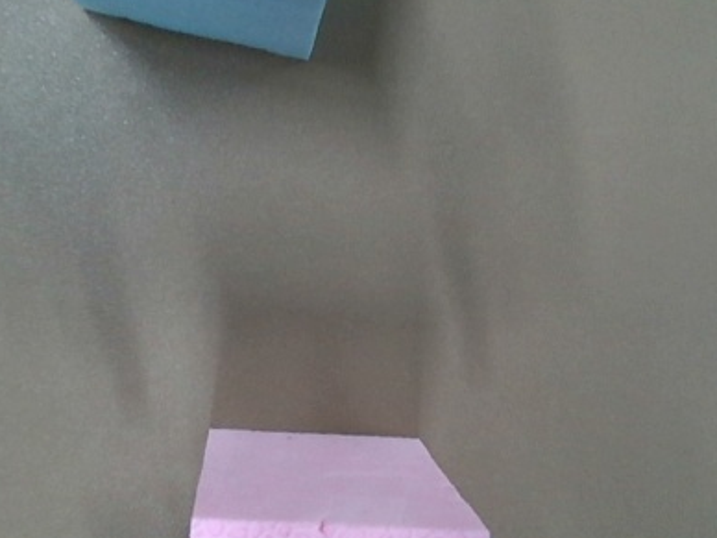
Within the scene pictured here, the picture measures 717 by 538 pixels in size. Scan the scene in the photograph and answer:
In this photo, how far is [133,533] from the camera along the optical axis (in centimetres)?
19.6

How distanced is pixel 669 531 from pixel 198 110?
188mm

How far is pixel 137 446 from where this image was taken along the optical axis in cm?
19.4

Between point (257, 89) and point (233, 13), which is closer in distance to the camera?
point (233, 13)

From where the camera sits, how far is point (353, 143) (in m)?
0.195

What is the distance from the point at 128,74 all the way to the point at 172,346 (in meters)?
0.072

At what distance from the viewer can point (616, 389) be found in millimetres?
211

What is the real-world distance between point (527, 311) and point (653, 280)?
39 millimetres

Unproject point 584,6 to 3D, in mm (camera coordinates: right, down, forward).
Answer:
(62, -72, 200)

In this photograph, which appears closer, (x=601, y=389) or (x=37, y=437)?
(x=37, y=437)

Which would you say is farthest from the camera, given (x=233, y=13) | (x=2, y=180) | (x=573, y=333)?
(x=573, y=333)

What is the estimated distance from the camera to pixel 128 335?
191mm

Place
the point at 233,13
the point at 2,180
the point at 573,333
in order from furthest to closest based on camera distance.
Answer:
the point at 573,333, the point at 2,180, the point at 233,13

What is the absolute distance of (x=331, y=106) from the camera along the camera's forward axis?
0.193m

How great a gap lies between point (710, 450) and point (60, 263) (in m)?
0.198

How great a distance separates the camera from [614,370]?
0.691 feet

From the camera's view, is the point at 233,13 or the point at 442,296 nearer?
the point at 233,13

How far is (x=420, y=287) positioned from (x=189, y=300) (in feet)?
0.208

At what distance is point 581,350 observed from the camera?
8.22 inches

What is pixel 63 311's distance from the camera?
188mm

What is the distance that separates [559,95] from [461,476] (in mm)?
112

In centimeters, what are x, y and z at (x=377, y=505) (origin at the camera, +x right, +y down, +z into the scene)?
(0.4, 5.0, 14.8)

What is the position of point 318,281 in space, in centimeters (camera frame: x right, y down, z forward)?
(-1.1, 0.4, 19.7)
